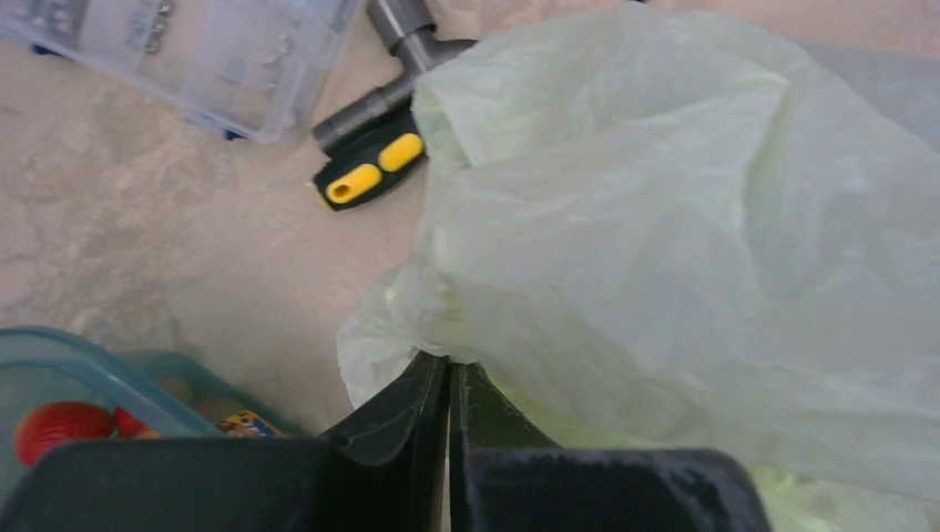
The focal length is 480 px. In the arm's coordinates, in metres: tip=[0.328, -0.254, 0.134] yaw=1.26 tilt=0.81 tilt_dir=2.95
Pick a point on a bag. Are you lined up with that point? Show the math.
Bag: at (665, 222)
Spot straight below the gripper: (485, 305)
Error right in the image ~ 0.071 m
Error up in the image ~ 0.041 m
Image right, in the arm's axes = (cos(yaw), sin(yaw)) = (cos(1.26), sin(1.26)) = (0.306, 0.952)
Image up, in the arm's axes = (-sin(yaw), cos(yaw)) = (-0.952, 0.306)
Move = error right * image right + error up * image up = 0.071 * (0.306, 0.952) + 0.041 * (-0.952, 0.306) = (-0.017, 0.080) m
Target = tip + move = (0.328, -0.254) + (-0.017, 0.080) = (0.311, -0.174) m
Length of the move = sqrt((-0.017)**2 + 0.080**2) = 0.082 m
Lined up (within 0.02 m)? 0.082 >= 0.02, so no
